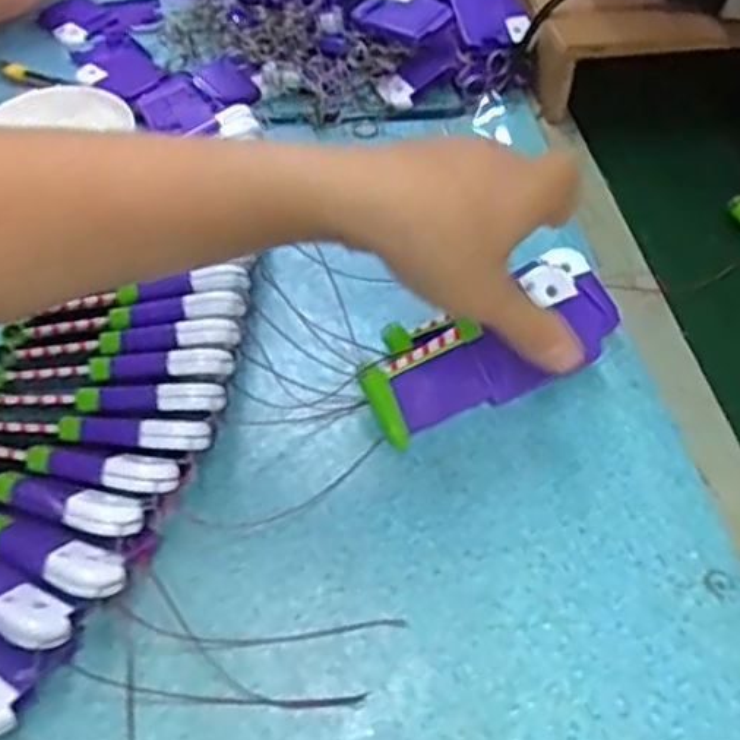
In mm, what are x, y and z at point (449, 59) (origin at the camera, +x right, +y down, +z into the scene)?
(57, -221, 612)

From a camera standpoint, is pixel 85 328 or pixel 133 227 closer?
pixel 133 227

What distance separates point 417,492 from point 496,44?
1.160 feet

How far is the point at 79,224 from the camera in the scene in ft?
0.996

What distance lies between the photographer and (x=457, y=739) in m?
0.351

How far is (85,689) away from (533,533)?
0.199 metres

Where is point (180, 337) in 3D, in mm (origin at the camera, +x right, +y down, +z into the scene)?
(-90, -15, 409)

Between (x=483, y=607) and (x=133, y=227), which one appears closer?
(x=133, y=227)

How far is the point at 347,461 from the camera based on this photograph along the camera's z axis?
427 mm

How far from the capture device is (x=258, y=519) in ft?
1.328

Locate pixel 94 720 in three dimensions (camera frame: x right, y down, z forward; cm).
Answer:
(-10.7, 13.4, 34.7)

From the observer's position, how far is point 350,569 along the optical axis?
0.392 metres

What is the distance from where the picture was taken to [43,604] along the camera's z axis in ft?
1.119

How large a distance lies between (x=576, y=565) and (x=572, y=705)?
0.192 ft

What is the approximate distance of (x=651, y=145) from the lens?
64.6 cm

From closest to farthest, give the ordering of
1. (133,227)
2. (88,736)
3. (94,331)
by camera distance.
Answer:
(133,227), (88,736), (94,331)

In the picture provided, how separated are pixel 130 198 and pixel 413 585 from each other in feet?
0.663

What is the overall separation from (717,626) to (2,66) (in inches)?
23.28

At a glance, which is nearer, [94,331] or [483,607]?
[483,607]

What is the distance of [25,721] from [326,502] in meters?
0.151

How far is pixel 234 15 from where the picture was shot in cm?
66.3

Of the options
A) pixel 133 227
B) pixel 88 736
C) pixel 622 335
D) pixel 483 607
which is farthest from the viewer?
pixel 622 335

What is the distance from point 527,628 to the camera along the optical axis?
1.246ft
